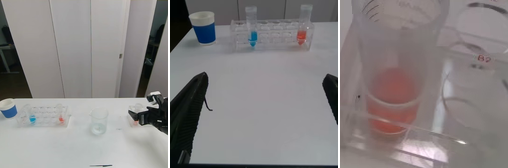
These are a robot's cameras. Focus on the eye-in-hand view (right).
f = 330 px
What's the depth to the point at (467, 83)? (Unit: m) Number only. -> 0.195
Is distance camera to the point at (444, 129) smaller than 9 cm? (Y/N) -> N
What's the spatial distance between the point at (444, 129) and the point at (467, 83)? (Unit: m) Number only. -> 0.032
